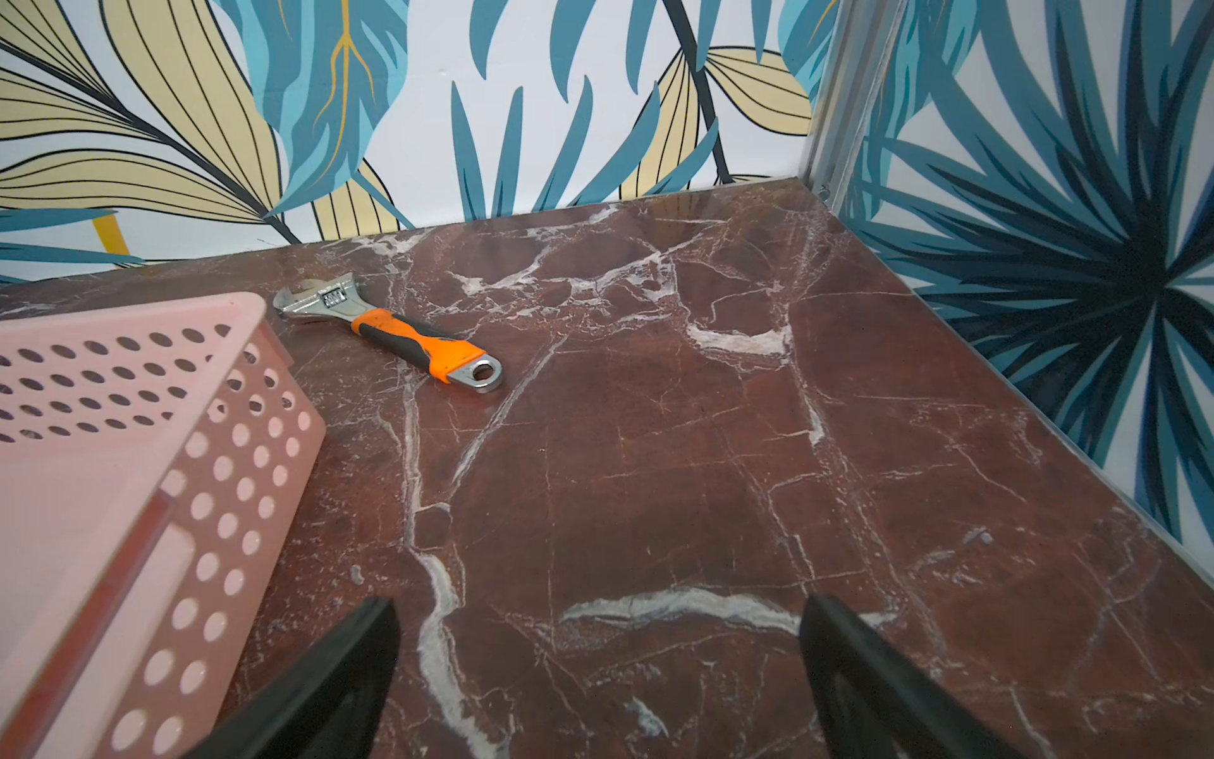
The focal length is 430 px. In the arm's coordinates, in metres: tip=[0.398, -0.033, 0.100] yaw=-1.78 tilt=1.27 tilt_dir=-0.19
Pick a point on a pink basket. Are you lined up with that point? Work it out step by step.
Pink basket: pixel (111, 396)
Where the gripper would land if lowered straight down: (612, 706)
Offset right in the picture ≈ -0.249 m
Offset up in the picture ≈ 0.114 m
Picture right, in the arm's axes = (cos(yaw), sin(yaw)) = (cos(-1.78), sin(-1.78)) = (-0.208, -0.978)
Picture up, in the arm's axes = (-sin(yaw), cos(yaw)) = (0.978, -0.208)
Move = offset right × picture right + offset up × picture up = -0.249 × (-0.208, -0.978) + 0.114 × (0.978, -0.208) = (0.163, 0.220) m
Target = tip + move = (0.398, -0.033) + (0.163, 0.220) = (0.561, 0.187) m
Distance to move = √(0.163² + 0.220²) = 0.274 m
Lined up (within 0.02 m)? 0.274 ≥ 0.02, so no
